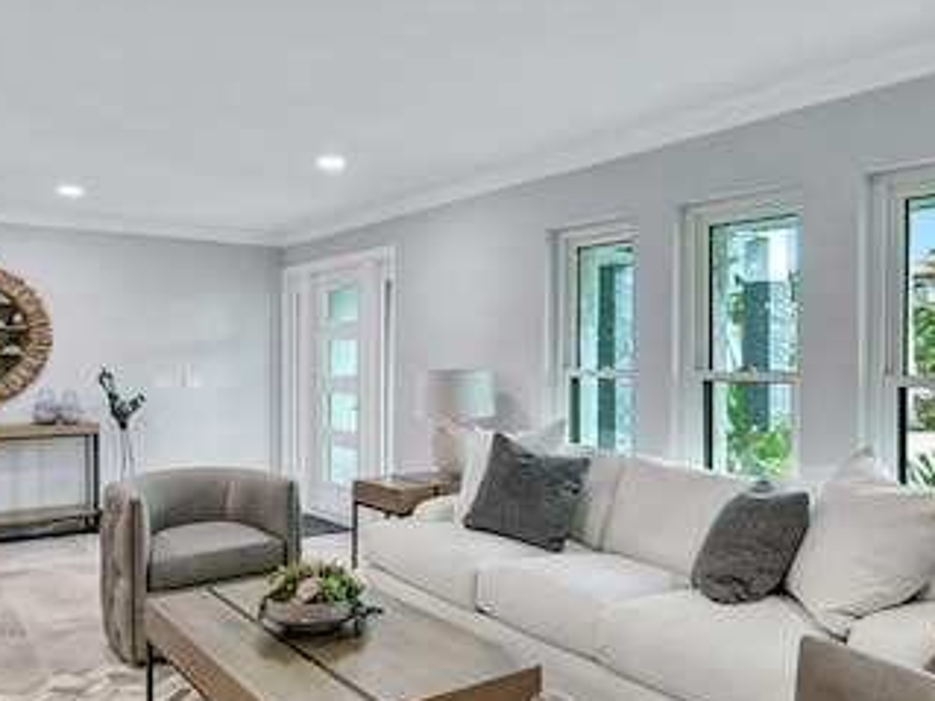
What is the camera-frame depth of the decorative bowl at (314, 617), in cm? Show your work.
Edge pixels: (262, 616), (355, 616)
Physical size across the line of sight: about 27.5 cm
Size in pixels = 355 - 262 = 93 px
Focal length: about 860 px
Distance from the camera = focal length * physical size / size in pixels = 860 * 27.5 / 93 = 254.3 cm
